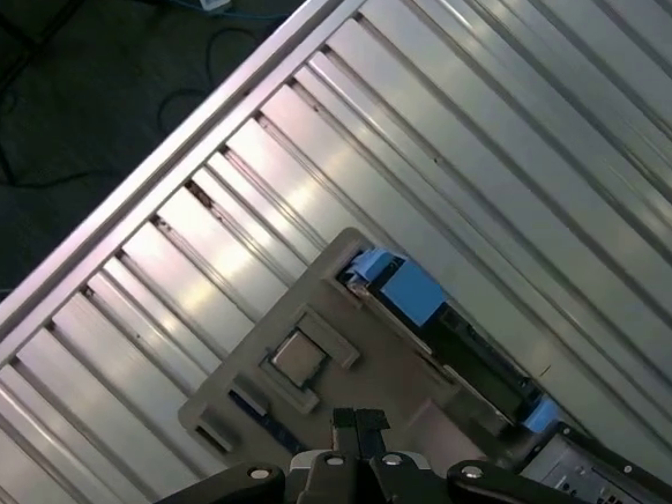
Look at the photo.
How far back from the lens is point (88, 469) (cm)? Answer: 35.8
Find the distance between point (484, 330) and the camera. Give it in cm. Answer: 38.0
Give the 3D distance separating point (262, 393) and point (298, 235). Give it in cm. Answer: 12.9
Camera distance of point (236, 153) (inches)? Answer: 14.8
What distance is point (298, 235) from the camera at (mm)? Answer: 376
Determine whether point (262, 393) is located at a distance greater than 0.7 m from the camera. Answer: No
